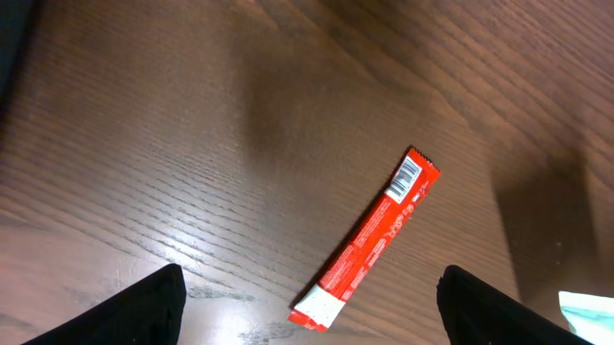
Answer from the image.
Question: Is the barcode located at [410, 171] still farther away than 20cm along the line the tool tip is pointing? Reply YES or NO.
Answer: NO.

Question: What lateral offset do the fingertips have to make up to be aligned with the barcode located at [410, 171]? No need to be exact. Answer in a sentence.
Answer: The lateral move that lines the hand up with the barcode located at [410, 171] is 7cm right.

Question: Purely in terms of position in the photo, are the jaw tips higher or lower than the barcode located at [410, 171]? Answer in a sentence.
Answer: The jaw tips are lower in the photo.

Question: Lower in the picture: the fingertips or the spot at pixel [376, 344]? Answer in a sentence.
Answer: The spot at pixel [376, 344] is lower in the picture.

